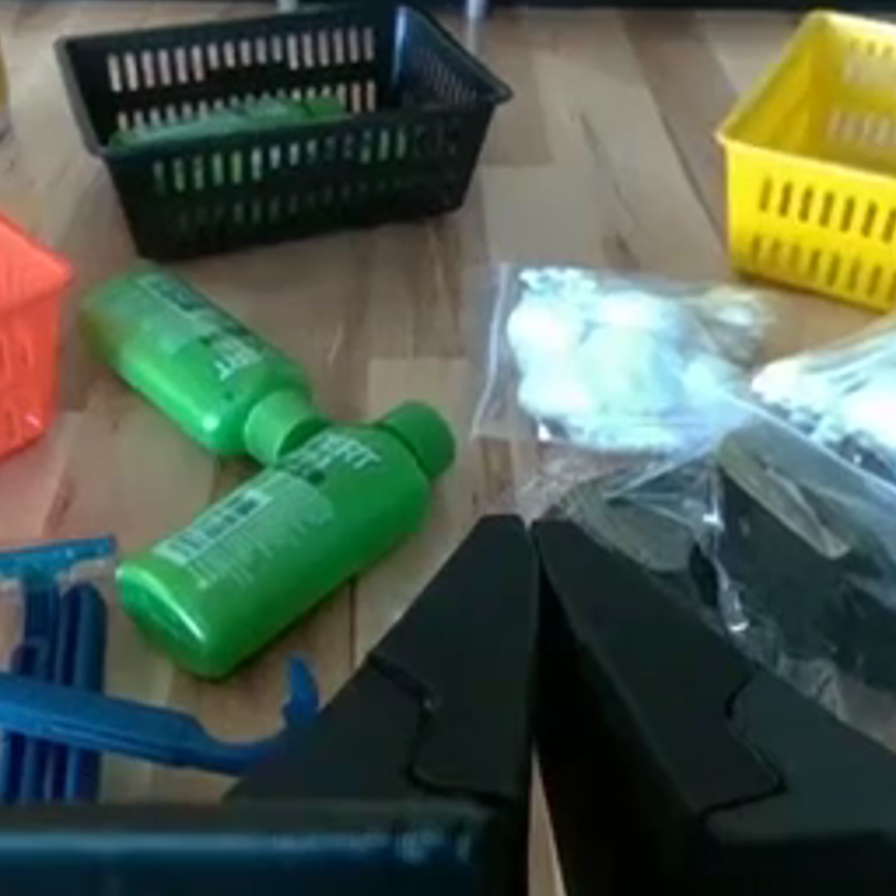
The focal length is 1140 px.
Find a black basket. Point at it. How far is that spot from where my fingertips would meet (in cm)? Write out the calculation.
Where the fingertips would meet: at (530, 593), depth ≈ 11.0 cm
Black basket: at (365, 169), depth ≈ 43.3 cm
Ahead = object depth − fingertip depth = 43.3 − 11.0 = 32.3 cm
Right of the fingertips ≈ -3.3 cm
Down from the fingertips ≈ -10.5 cm
Straight-line distance = √(ahead² + right² + down²) = √(32.3² + (-3.3)² + (-10.5)²) = 34.1 cm
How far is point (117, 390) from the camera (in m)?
0.368
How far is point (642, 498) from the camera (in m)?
0.315
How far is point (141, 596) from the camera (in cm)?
27.1
